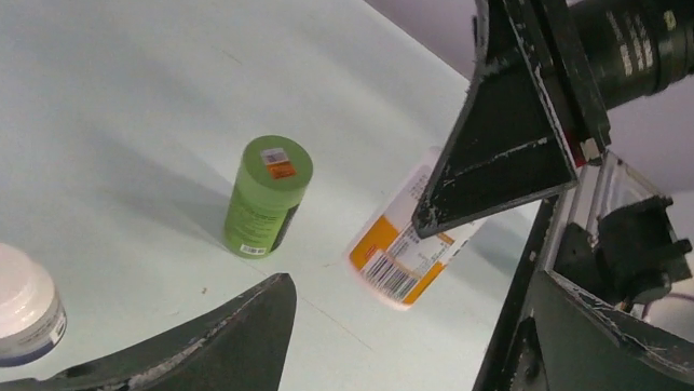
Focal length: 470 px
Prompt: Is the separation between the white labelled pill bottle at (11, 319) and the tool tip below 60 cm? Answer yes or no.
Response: yes

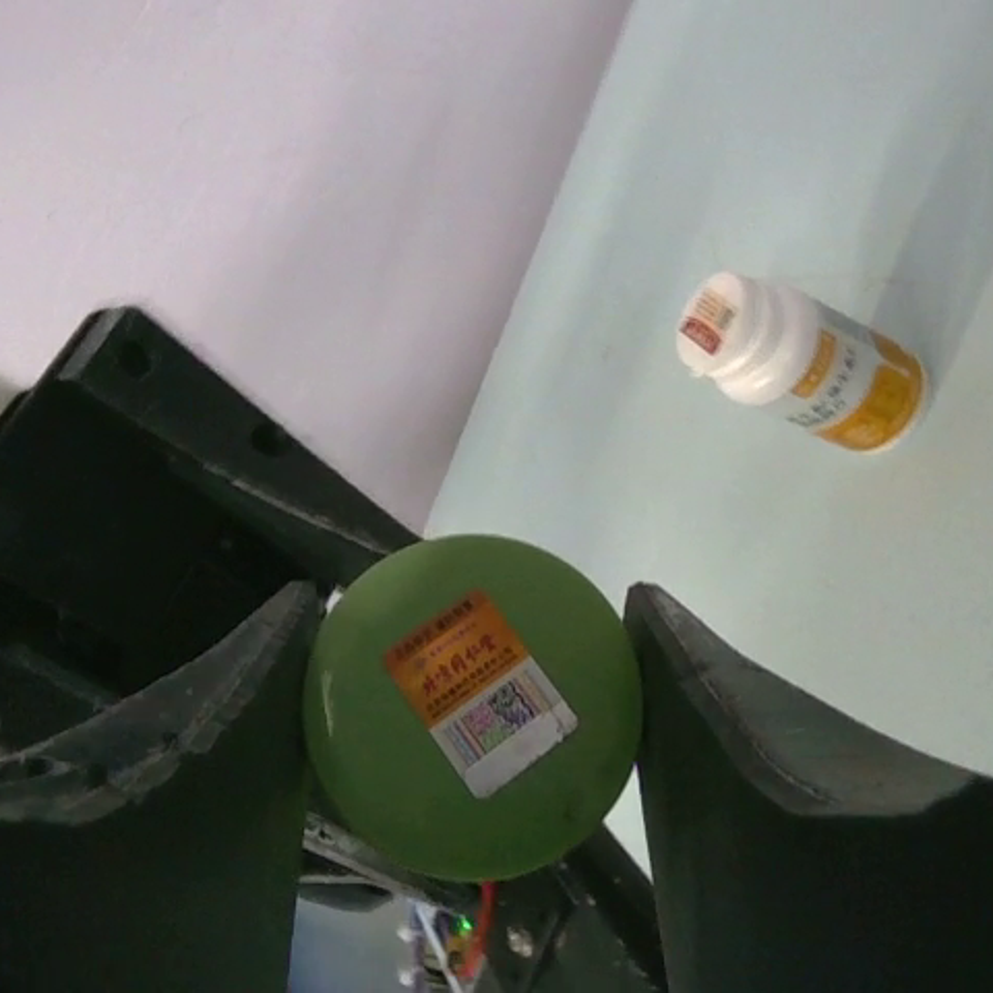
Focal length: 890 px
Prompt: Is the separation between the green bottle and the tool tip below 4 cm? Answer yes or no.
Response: yes

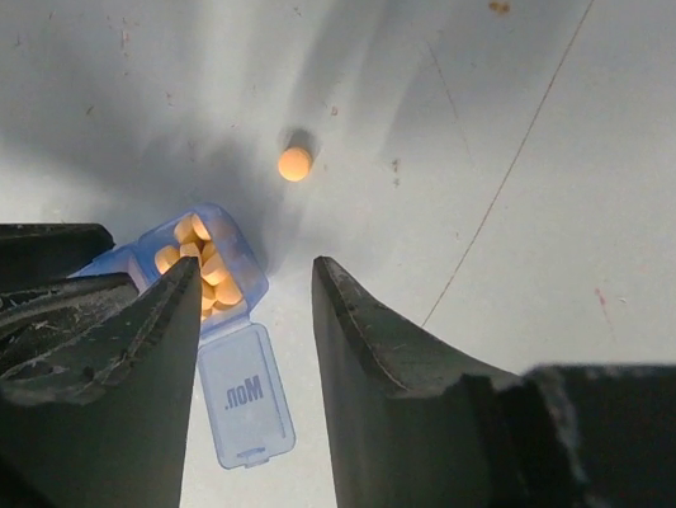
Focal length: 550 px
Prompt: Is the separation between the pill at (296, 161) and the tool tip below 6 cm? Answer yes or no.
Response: yes

